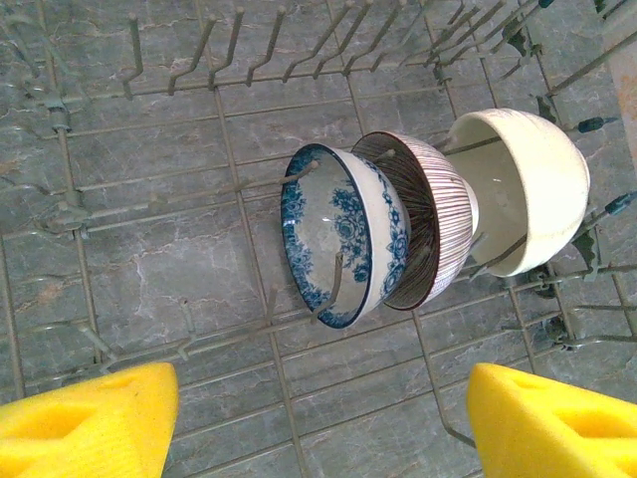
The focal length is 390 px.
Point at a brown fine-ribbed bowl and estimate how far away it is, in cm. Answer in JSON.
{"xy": [430, 186], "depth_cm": 20.1}
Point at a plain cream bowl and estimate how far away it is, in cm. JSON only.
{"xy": [530, 178], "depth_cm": 21.6}
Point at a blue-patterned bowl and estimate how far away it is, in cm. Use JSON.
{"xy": [343, 208], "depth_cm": 29.1}
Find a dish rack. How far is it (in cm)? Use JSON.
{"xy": [94, 214], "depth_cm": 28.2}
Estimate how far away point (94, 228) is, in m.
0.29
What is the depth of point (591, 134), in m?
0.42
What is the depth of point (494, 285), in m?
0.35
